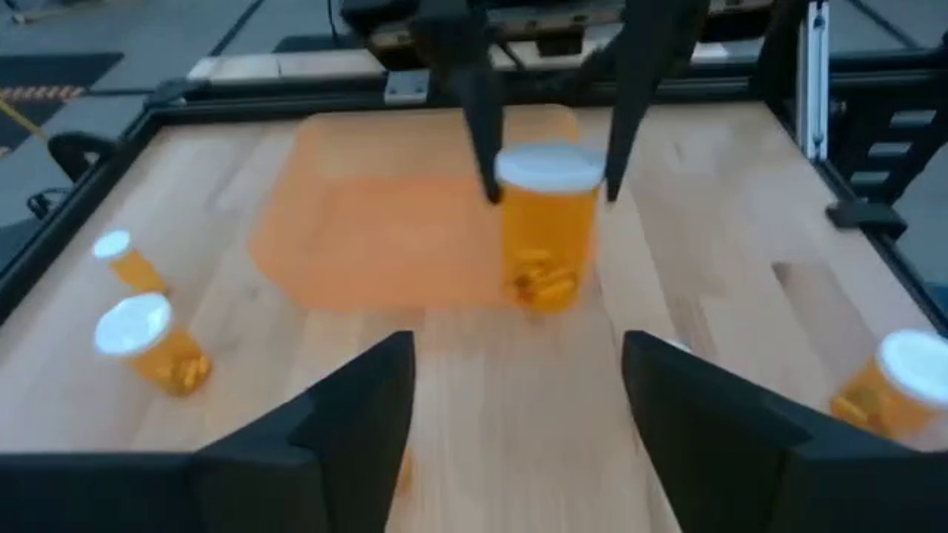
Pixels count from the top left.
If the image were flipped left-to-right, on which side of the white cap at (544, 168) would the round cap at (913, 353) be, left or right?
Left
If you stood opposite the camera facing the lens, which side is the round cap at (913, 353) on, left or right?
Left
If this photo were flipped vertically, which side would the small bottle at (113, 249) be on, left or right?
Left
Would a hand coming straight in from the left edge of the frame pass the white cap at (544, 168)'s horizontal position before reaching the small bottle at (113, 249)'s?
No
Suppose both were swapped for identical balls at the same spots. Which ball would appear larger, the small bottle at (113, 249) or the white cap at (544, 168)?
The white cap
